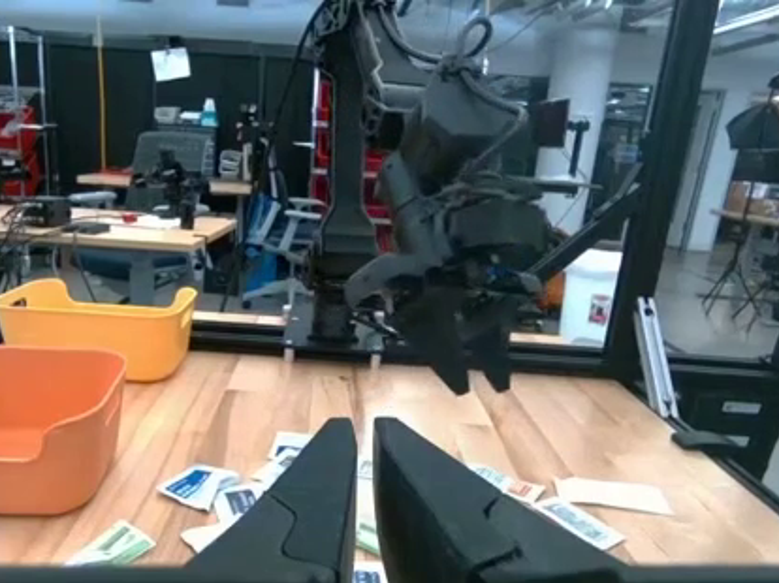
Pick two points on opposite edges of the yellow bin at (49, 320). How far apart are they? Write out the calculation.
Physical size ≈ 19.2 cm
Edges: (1, 323), (188, 336)
Size in pixels = sqrt((188 - 1)^2 + (336 - 323)^2) = 187 px
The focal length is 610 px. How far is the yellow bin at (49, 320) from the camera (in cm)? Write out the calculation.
Depth = focal length * physical size / size in pixels = 610 * 19.2 / 187 = 62.6 cm
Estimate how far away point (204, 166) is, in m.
2.718
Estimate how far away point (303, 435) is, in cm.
56.4
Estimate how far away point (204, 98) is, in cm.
461.7
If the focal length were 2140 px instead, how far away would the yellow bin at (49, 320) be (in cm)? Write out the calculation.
Depth = focal length * physical size / size in pixels = 2140 * 19.2 / 187 = 219.7 cm
